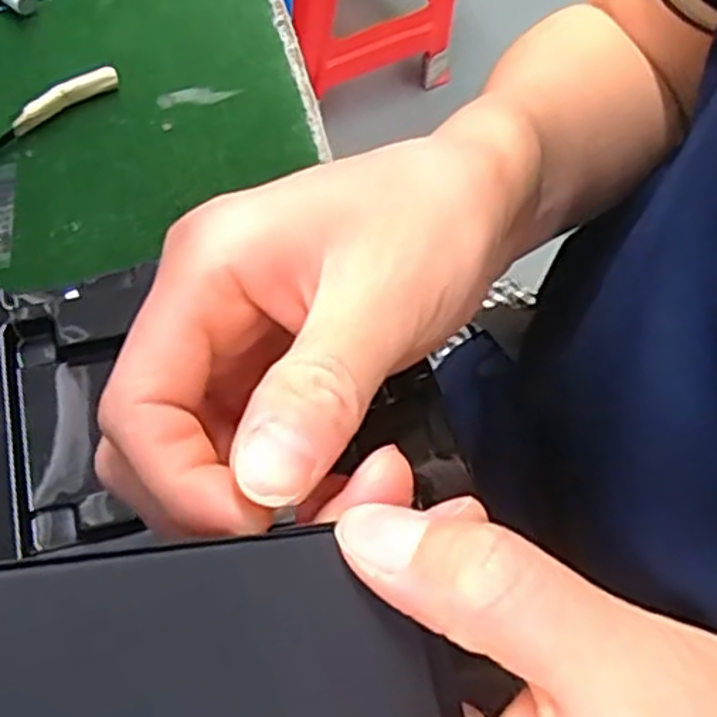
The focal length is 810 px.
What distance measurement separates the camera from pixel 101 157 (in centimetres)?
37.0

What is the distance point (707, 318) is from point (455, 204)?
0.088 m

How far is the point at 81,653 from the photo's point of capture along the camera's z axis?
0.443ft

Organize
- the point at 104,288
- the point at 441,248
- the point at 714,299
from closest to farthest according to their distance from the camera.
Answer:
1. the point at 441,248
2. the point at 714,299
3. the point at 104,288

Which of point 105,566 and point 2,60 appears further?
point 2,60

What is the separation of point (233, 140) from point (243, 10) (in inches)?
3.79

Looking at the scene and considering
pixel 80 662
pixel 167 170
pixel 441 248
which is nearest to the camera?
pixel 80 662

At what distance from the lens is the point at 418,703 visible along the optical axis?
6.14 inches

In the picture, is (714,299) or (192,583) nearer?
(192,583)

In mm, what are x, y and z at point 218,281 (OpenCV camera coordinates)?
(-30, -17, 172)

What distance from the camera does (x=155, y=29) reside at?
1.365 feet

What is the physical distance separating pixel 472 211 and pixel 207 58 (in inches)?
10.70

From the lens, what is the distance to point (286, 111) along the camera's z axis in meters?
0.401

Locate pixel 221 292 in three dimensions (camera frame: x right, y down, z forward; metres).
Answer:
(-0.030, -0.014, 0.173)

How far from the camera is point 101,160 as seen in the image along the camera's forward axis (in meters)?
0.370

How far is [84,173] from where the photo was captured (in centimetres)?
36.5

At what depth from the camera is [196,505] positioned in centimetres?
15.9

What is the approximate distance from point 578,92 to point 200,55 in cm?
20.5

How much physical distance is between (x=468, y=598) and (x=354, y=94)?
4.430 feet

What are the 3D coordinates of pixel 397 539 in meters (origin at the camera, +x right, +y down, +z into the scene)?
(0.006, 0.032, 0.157)

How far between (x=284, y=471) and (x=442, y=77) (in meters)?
1.362

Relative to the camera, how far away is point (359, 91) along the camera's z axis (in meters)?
1.403

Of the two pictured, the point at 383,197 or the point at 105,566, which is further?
the point at 383,197
